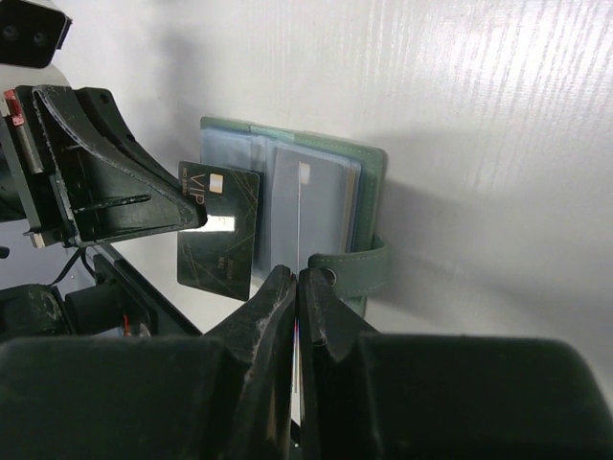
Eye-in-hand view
**Question:** From this vantage point, how far off is the point at (346,119)? Give it in meters. Roughly is fine. Leave out the unit.
**Answer:** 0.18

**Question:** Quick one: depth of the point at (332,198)? Give it in meters. Roughly is fine. Leave out the unit.
**Answer:** 0.19

**Question:** depth from camera for the point at (535,436)
Give it in meters. Roughly is fine. Leave out the unit.
**Answer:** 0.03

